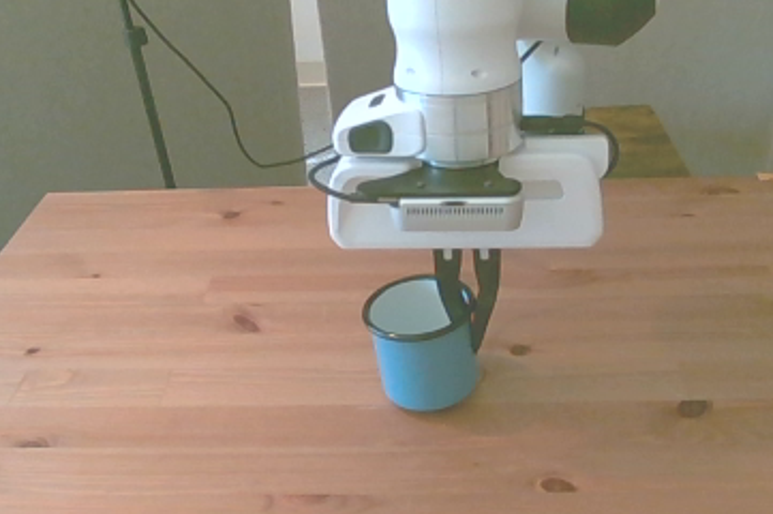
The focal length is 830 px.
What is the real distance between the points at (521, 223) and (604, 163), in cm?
7.1
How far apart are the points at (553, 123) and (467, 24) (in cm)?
10.0
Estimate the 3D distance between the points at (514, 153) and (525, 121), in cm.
2.3
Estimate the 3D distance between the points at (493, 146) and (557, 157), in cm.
4.8
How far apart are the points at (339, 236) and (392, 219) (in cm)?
4.3
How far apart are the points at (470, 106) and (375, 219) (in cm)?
12.0
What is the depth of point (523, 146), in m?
0.57
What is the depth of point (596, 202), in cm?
57.5
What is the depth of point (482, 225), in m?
0.59
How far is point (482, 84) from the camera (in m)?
0.52
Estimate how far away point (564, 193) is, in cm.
57.5
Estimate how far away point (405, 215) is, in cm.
59.8
